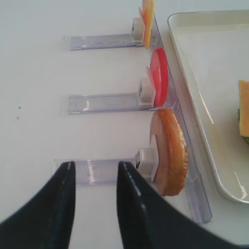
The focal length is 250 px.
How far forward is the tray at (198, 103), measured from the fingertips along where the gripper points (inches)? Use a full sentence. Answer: Counting only the direction the gripper points, the tray at (198, 103) is ahead of the jaw tips by 10 in.
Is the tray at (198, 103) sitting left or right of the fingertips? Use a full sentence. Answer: Horizontally, the tray at (198, 103) is offset from the gripper to the right.
